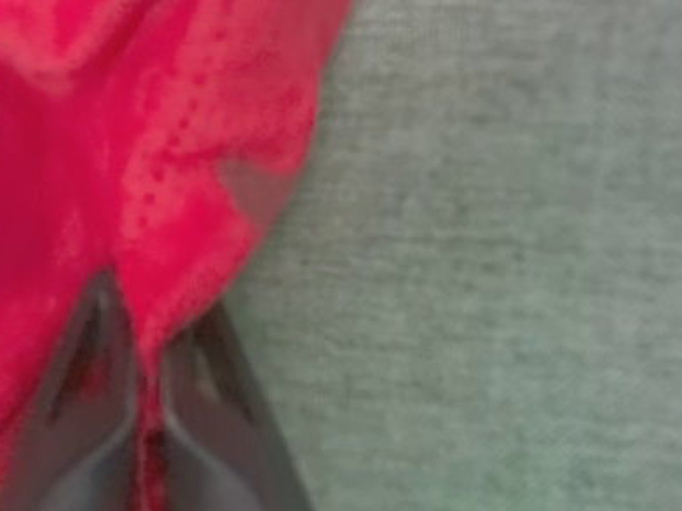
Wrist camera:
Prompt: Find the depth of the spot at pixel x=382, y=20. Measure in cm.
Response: 9.7 cm

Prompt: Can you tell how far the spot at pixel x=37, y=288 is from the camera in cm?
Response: 9.0 cm

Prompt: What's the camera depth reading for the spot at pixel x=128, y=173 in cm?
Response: 9.0 cm

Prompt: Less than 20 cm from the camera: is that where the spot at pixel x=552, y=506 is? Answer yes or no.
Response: yes

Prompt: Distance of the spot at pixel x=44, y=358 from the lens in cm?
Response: 8.9 cm

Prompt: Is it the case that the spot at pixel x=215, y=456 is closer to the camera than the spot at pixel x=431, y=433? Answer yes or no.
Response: yes

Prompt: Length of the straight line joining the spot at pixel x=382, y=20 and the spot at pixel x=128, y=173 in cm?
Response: 3.2 cm

